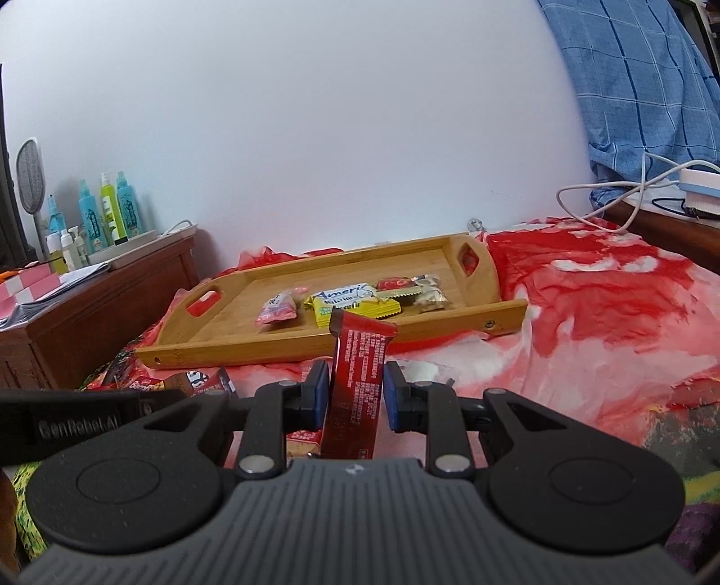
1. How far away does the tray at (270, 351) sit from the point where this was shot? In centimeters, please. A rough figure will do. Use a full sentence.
The range from the camera to the tray at (270, 351) is 28 centimeters.
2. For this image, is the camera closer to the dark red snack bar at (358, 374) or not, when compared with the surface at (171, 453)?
no
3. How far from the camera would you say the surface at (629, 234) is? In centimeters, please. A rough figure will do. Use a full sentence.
The camera sees the surface at (629, 234) at a depth of 44 centimeters.
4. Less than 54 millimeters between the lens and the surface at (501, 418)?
no
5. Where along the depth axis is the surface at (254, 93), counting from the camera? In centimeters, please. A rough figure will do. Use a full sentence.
The estimated depth of the surface at (254, 93) from the camera is 65 centimeters.
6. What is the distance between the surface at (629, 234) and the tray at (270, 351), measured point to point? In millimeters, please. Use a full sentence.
The real-world distance between the surface at (629, 234) and the tray at (270, 351) is approximately 595 millimeters.
